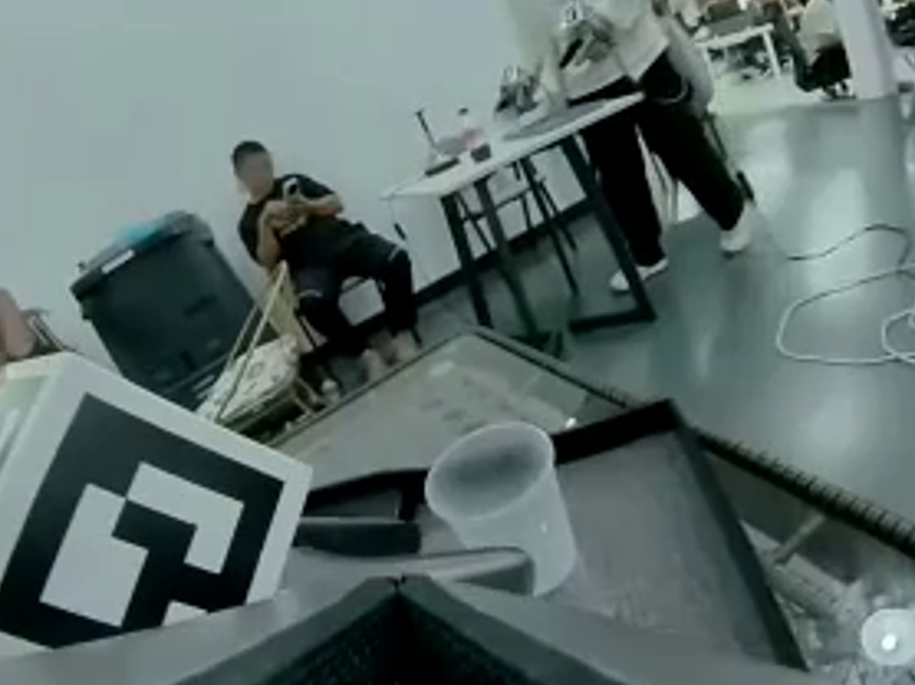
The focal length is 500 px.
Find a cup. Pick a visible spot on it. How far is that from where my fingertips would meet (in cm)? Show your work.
Where the fingertips would meet: at (363, 575), depth ≈ 10.7 cm
Cup: at (492, 489), depth ≈ 26.9 cm
Forward = object depth - fingertip depth = 26.9 - 10.7 = 16.2 cm
Right of the fingertips ≈ 6.1 cm
Down from the fingertips ≈ 3.0 cm
Total distance = √(forward² + right² + down²) = √(16.2² + 6.1² + 3.0²) = 17.6 cm
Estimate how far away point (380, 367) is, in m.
2.179
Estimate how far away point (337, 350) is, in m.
2.400
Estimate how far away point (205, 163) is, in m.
2.308
